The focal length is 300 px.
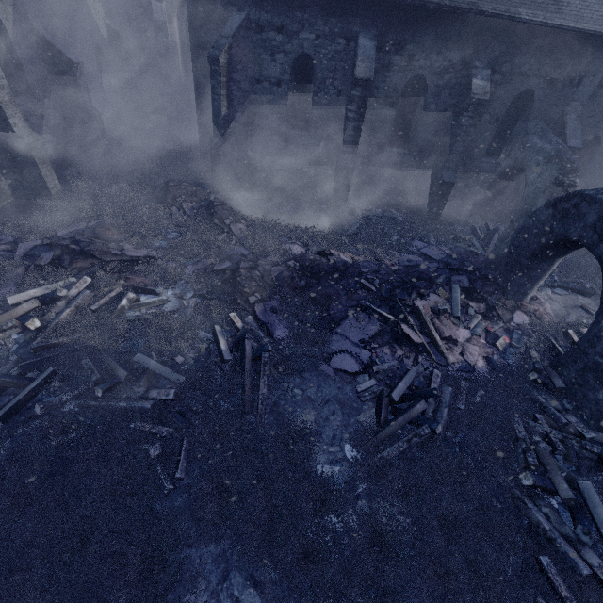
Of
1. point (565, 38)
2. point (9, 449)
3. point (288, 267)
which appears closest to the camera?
point (9, 449)

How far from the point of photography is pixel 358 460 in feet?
18.2

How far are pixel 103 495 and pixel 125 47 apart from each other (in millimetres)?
22175

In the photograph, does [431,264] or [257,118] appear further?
[257,118]

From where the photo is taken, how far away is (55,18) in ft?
42.4

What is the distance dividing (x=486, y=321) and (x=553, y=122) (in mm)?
9541

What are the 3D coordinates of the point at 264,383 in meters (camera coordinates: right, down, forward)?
(-0.80, 1.77, 6.48)

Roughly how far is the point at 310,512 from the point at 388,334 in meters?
4.59

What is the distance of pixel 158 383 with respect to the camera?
624 centimetres

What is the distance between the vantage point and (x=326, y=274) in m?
9.27

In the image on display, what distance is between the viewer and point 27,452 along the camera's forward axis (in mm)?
5121

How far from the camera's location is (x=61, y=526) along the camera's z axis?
13.8 ft

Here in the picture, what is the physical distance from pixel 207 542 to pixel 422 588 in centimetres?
333

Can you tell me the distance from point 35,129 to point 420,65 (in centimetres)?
1517

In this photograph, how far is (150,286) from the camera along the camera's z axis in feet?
28.2

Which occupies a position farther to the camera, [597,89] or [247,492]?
[597,89]

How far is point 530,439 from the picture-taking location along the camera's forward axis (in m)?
6.36

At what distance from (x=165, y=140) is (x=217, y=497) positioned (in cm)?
1854

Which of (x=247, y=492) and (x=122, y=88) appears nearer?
(x=247, y=492)

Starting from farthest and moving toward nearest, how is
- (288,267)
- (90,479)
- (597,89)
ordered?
(597,89), (288,267), (90,479)

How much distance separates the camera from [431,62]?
36.1 feet

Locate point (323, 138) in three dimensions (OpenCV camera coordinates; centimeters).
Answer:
(93, -690, 1273)

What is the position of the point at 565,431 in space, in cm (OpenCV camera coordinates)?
(571, 282, 651)
